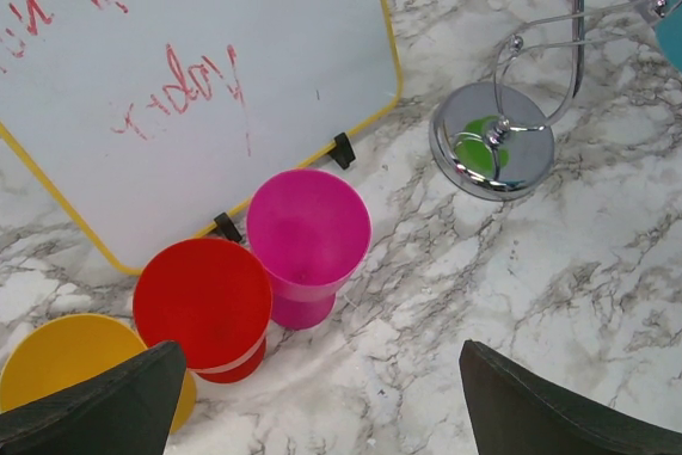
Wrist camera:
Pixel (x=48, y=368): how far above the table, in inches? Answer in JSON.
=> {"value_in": 5.4}
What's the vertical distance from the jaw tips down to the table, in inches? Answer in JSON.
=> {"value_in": 11.9}
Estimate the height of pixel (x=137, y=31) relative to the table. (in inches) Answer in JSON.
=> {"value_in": 6.2}
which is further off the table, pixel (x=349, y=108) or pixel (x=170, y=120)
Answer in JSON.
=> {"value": "pixel (x=170, y=120)"}
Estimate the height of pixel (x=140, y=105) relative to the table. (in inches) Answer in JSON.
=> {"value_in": 4.8}
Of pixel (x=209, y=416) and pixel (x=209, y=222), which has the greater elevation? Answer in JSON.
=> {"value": "pixel (x=209, y=222)"}
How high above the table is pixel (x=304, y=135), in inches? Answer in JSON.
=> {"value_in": 1.8}
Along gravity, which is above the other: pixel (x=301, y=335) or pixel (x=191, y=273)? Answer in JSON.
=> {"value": "pixel (x=191, y=273)"}
